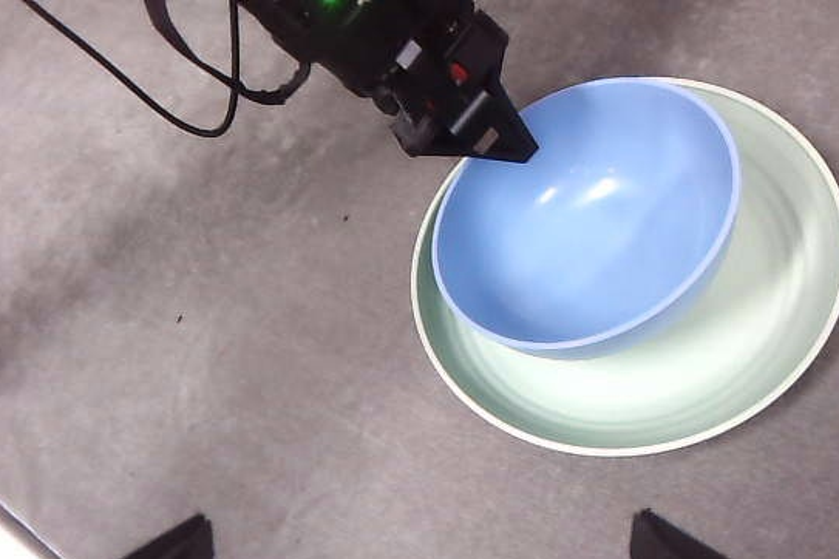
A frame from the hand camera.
the bowl width across	140mm
Euclidean distance the plate at x=781, y=309 to the bowl at x=587, y=216	103mm
